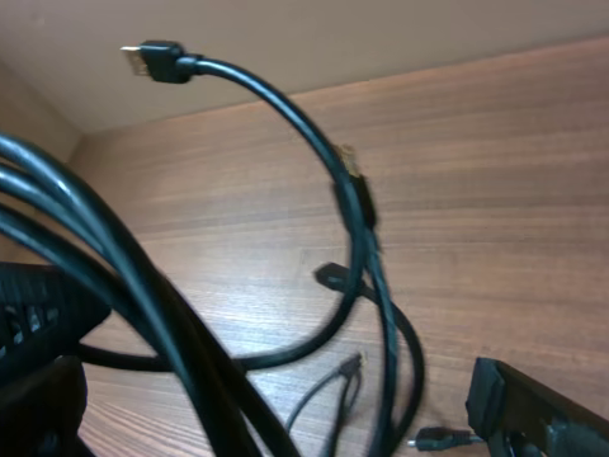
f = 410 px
camera proximity pixel [598, 69] vs pixel [544, 403] - Pixel [544, 403].
pixel [591, 286] z distance from camera - 35.9 cm.
far object pixel [239, 131] vs pixel [580, 352] - Pixel [239, 131].
depth of pixel [230, 334] - 47.5 cm.
camera range to pixel [222, 137] - 68.4 cm.
est. distance pixel [580, 352] to pixel [591, 286] - 5.9 cm.
